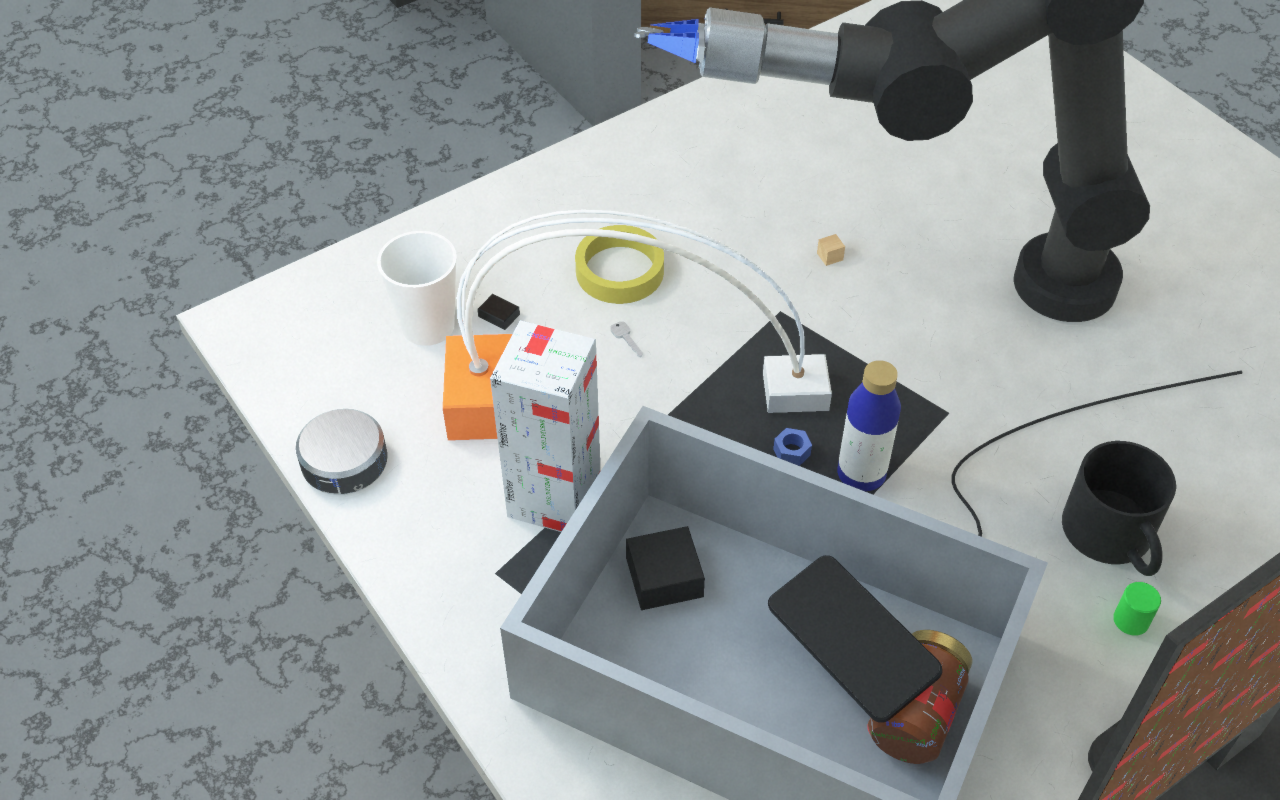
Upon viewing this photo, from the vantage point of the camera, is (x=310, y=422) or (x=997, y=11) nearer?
(x=997, y=11)

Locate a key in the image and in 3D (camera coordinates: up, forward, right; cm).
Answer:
(624, 334), at (6.9, 156.4, -1.6)

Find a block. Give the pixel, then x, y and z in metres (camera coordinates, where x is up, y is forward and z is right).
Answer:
[665, 568], at (-0.152, 1.339, 0.023)

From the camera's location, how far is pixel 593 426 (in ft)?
4.462

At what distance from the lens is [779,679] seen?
130.6cm

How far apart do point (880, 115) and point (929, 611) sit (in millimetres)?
447

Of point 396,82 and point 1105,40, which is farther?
point 396,82

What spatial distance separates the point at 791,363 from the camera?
4.927 feet

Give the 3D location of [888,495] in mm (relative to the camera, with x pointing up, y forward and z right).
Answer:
(-92, 1436, 241)

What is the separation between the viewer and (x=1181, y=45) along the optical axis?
3.087m

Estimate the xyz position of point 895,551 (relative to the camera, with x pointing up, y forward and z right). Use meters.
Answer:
(-0.134, 1.312, 0.226)

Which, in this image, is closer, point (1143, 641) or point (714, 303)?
point (1143, 641)

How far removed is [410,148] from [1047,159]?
5.368 feet

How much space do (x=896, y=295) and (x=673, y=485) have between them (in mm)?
373

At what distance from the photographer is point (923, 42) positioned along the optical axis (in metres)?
1.270

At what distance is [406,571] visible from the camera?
4.533 ft

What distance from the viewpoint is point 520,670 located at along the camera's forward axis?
1247mm

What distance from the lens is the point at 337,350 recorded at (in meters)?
1.555

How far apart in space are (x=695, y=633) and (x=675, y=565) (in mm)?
63
